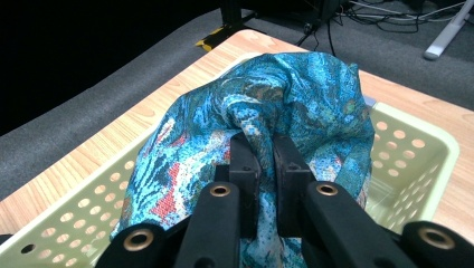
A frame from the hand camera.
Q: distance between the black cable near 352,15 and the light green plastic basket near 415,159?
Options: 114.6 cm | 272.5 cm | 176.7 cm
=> 176.7 cm
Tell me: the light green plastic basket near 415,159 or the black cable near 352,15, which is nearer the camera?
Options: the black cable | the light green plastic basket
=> the light green plastic basket
